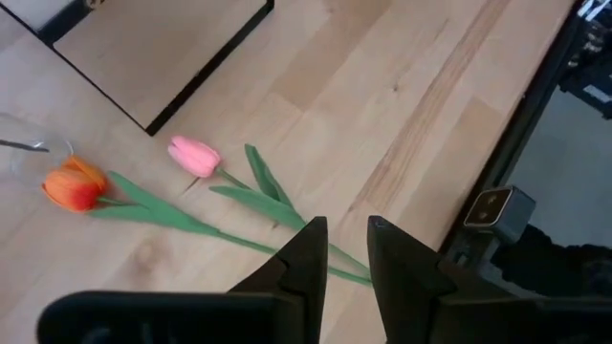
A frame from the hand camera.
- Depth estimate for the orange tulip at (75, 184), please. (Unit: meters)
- Close to 0.259 m.
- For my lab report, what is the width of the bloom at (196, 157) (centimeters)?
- Close to 2.8 cm.
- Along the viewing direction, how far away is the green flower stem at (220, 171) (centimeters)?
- The green flower stem at (220, 171) sits about 30.4 cm away.
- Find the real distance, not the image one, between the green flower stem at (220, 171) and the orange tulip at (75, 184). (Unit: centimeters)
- About 12.0 cm apart.
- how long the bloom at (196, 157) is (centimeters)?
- 4.4 cm end to end.
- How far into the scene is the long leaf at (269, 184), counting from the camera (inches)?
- About 12.1 in from the camera.
